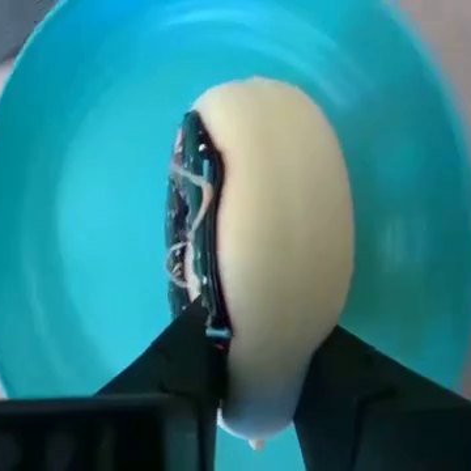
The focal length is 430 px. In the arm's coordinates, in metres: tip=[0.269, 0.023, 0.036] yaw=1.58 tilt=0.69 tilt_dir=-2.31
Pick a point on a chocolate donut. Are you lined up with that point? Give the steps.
Chocolate donut: at (266, 249)
Where the gripper would land if lowered straight down: (310, 306)
Error right in the picture ≈ 0.018 m (measured parallel to the ground, though from here the point appears left of the landing spot)
Error up in the picture ≈ 0.015 m
Picture right, in the arm's axes = (cos(yaw), sin(yaw)) = (cos(1.58), sin(1.58)) = (-0.009, 1.000)
Picture up, in the arm's axes = (-sin(yaw), cos(yaw)) = (-1.000, -0.009)
Move = error right × picture right + error up × picture up = 0.018 × (-0.009, 1.000) + 0.015 × (-1.000, -0.009) = (-0.015, 0.018) m
Target = tip + move = (0.269, 0.023) + (-0.015, 0.018) = (0.254, 0.041) m
Distance to move = √((-0.015)² + 0.018²) = 0.023 m
Lined up (within 0.02 m)? 0.023 ≥ 0.02, so no
